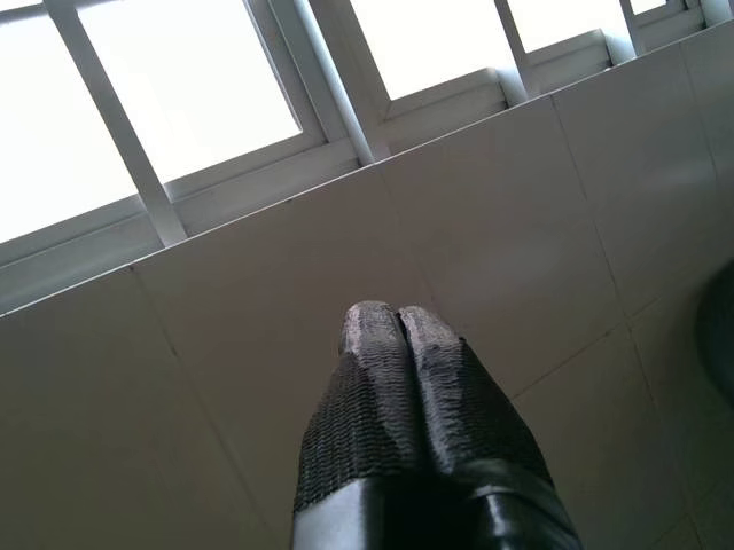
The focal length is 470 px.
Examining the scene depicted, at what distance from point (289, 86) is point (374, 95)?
0.275ft

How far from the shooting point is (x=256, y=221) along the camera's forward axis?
0.337 m

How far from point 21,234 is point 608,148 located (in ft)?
1.759

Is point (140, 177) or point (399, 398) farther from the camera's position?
point (140, 177)

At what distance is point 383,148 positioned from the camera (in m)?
0.439

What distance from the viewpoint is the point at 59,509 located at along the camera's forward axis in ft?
0.974

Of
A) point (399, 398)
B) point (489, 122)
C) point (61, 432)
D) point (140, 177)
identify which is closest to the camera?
point (399, 398)

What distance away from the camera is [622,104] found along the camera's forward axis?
18.87 inches

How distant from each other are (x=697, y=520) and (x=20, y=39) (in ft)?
2.769

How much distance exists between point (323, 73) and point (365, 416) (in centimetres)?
44.1

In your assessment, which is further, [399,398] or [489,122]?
[489,122]

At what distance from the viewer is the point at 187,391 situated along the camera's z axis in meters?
0.323

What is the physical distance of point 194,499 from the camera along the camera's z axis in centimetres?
32.8

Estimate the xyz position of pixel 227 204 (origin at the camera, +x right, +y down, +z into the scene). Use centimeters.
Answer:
(-12.6, -6.3, 41.3)

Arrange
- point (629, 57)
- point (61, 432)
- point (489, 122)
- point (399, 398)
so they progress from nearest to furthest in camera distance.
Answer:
point (399, 398), point (61, 432), point (489, 122), point (629, 57)

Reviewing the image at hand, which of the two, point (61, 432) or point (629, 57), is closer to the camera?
point (61, 432)

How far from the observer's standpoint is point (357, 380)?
0.220ft

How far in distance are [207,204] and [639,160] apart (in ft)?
1.449

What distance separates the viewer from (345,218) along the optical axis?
36.4 centimetres

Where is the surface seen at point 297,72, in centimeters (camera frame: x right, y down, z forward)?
(-6.9, -19.5, 44.5)

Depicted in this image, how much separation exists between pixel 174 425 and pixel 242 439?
48 mm

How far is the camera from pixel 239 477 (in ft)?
1.115

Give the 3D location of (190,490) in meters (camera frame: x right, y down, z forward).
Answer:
(-0.126, 0.152, 0.327)
